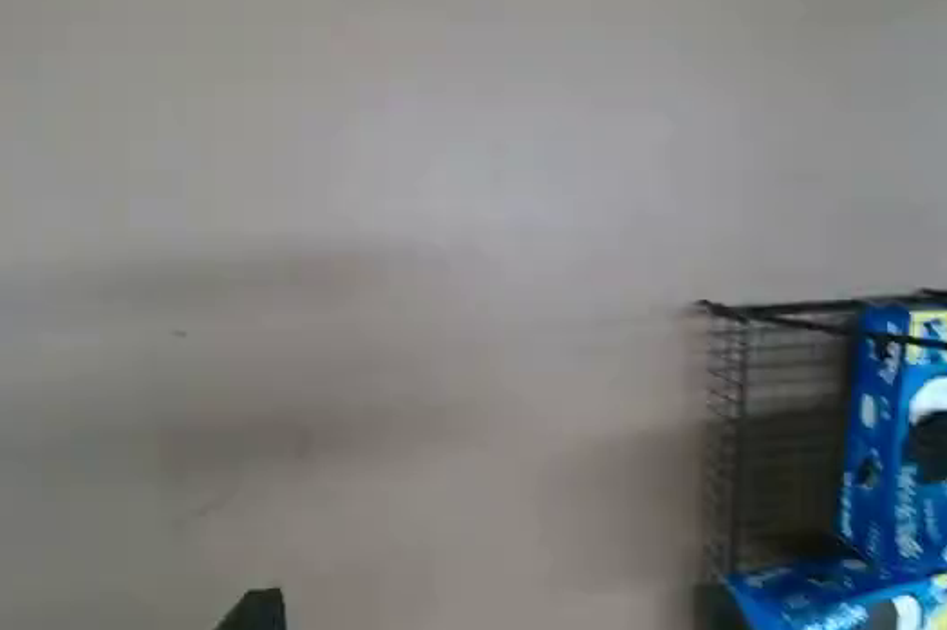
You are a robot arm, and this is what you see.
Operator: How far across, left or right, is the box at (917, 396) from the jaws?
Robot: I'd say 251 millimeters to the right.
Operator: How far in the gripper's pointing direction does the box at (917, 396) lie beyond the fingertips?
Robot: Something like 291 millimeters.
